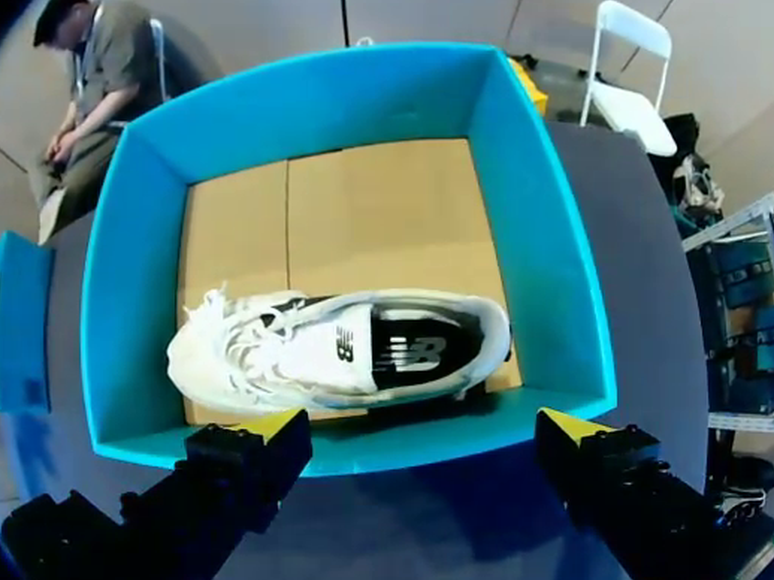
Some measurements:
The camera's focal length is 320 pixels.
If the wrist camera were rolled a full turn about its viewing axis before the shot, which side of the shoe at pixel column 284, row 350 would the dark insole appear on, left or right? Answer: Right
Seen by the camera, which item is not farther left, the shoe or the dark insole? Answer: The dark insole
